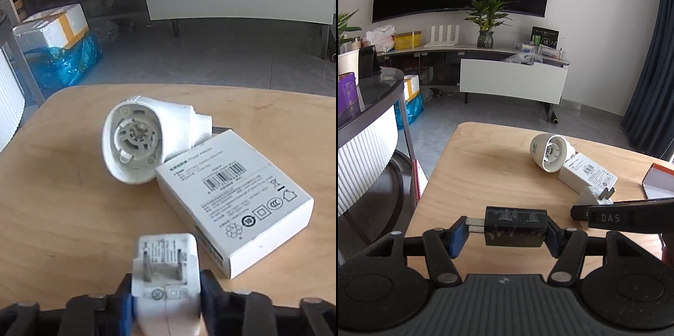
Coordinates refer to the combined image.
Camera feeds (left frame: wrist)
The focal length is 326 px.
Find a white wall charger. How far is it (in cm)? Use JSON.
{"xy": [167, 290], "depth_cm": 11.5}
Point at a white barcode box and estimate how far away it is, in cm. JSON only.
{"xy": [238, 202], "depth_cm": 16.8}
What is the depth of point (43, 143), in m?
0.285
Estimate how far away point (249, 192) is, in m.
0.171
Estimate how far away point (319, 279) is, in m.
0.161
